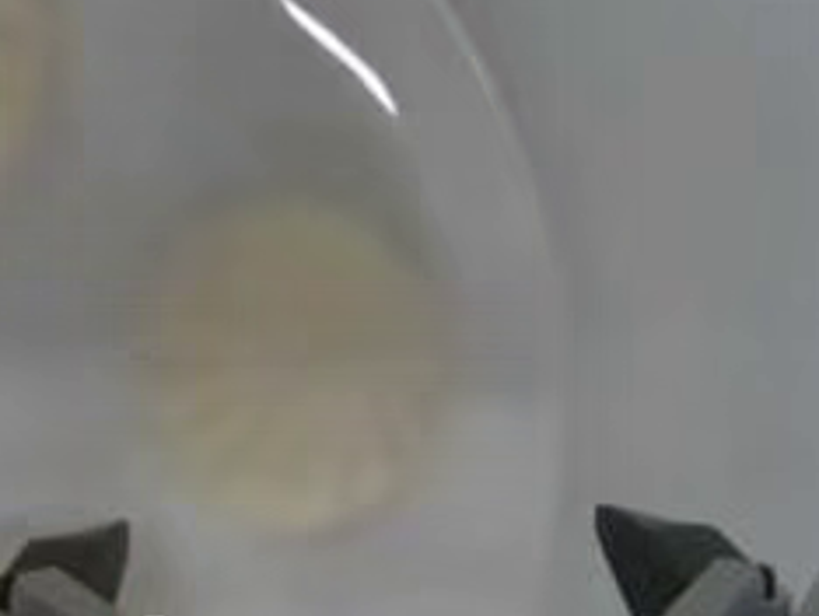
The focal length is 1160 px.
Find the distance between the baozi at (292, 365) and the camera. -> 11.9 in.
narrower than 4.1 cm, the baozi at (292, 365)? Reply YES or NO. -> NO.
